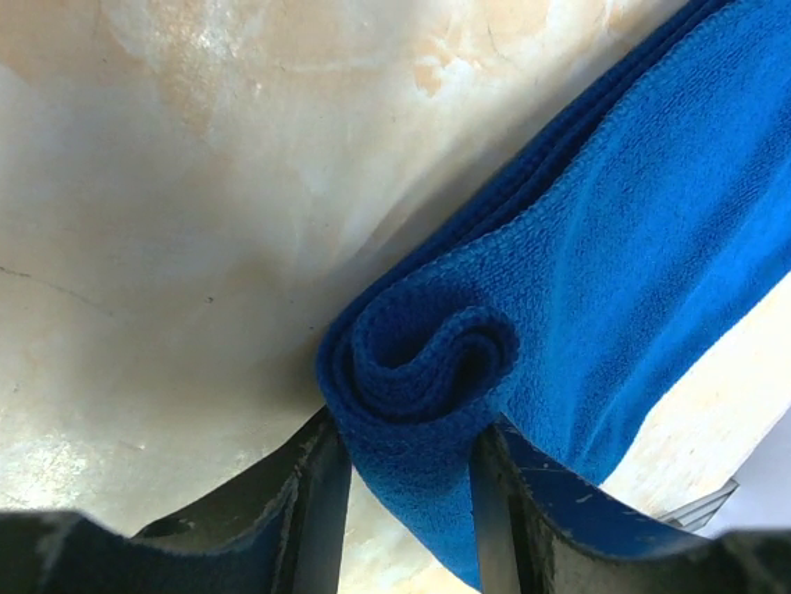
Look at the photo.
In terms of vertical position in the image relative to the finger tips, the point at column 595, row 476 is further down.
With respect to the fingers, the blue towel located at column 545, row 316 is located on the right.
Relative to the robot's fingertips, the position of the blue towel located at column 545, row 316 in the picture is higher.
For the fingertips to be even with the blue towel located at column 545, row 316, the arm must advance 2 cm.
